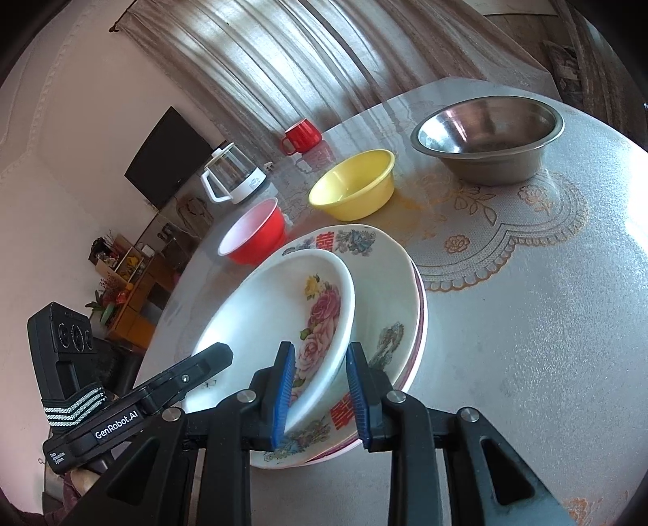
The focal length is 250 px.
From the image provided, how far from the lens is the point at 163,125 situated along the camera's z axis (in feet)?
5.006

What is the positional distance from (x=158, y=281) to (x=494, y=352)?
3.168 meters

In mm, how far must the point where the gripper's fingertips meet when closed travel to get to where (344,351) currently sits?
26

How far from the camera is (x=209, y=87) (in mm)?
1309

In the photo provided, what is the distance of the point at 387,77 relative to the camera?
1214 mm

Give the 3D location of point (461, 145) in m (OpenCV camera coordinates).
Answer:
(0.167, -0.160, 0.222)

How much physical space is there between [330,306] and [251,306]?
0.085 meters

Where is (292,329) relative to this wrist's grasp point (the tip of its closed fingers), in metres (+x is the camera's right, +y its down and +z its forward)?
(-0.019, -0.004, 0.040)

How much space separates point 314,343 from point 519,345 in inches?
4.94

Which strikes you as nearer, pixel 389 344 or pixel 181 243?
pixel 389 344

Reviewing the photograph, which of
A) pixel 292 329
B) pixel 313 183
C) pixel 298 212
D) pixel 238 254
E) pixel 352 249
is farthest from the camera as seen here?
pixel 313 183

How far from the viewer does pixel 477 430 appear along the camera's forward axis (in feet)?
0.180

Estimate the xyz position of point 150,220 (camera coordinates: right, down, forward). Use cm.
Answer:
(-190.9, -70.5, 230.1)

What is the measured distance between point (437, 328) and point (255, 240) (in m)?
0.239

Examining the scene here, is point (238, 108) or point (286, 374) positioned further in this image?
point (238, 108)

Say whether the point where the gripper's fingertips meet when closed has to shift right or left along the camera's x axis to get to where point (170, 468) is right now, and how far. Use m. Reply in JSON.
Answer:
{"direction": "left", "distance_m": 0.041}

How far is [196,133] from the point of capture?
1.628 metres

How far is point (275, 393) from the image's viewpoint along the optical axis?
0.264 feet

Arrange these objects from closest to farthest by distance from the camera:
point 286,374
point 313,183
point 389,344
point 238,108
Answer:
point 286,374
point 389,344
point 313,183
point 238,108

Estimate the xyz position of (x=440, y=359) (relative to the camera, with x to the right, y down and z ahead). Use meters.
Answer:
(0.074, 0.047, 0.134)

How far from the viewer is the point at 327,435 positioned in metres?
0.104

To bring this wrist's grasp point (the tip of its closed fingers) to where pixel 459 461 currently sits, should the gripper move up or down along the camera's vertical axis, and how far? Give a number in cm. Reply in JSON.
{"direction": "down", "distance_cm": 1.7}

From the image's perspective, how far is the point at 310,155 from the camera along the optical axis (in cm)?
60.0

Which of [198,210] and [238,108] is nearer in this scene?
[238,108]

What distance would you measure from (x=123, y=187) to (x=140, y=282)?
1.117 metres

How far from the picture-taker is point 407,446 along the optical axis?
0.053 meters
